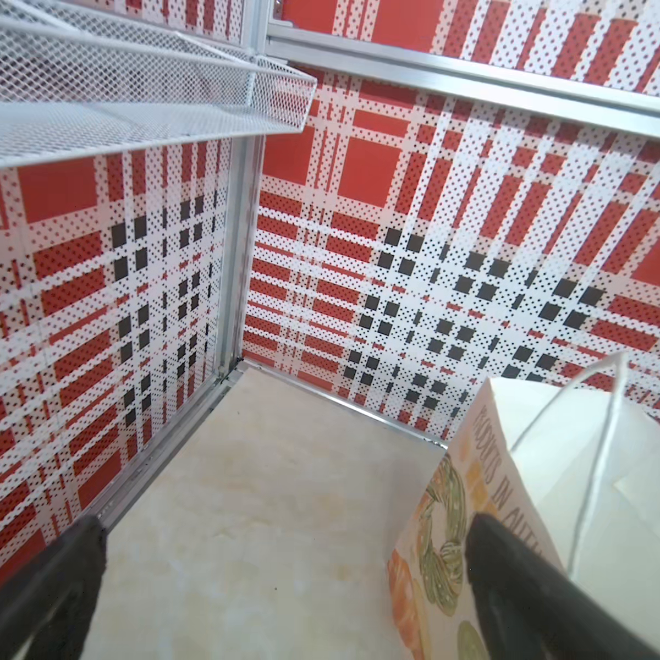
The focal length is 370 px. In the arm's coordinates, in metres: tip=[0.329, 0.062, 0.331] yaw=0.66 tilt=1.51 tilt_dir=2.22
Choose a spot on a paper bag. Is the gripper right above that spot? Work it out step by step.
Paper bag: at (476, 482)
Spot straight below the gripper: below the picture
Gap right in the picture ~ 0.153 m
Gap up in the picture ~ 0.112 m
Picture right, in the arm's axes = (cos(yaw), sin(yaw)) = (cos(0.66), sin(0.66)) = (0.790, 0.613)
Picture up, in the arm's axes = (-sin(yaw), cos(yaw)) = (-0.613, 0.790)
Move = gap right * picture right + gap up * picture up = 0.153 * (0.790, 0.613) + 0.112 * (-0.613, 0.790) = (0.052, 0.182) m
Goal = tip + move = (0.329, 0.062) + (0.052, 0.182) = (0.381, 0.244) m
Length of the move = sqrt(0.052**2 + 0.182**2) = 0.189 m
Lined up (within 0.02 m)? 0.189 >= 0.02, so no
